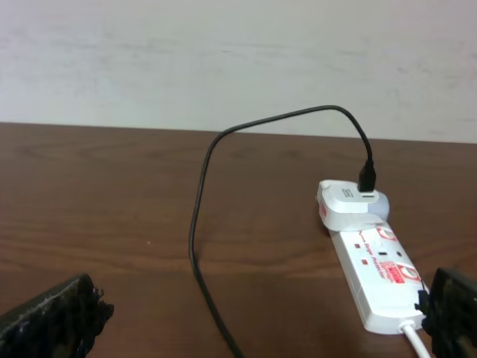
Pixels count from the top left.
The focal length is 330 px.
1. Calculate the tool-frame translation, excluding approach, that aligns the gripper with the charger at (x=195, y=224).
It's 6.8cm left and 12.0cm down in the gripper's frame.
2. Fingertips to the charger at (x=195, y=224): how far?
27.3cm away.
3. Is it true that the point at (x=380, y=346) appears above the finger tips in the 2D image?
No.
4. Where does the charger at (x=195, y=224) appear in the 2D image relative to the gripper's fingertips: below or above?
In the 2D image, the charger at (x=195, y=224) is above the gripper's fingertips.
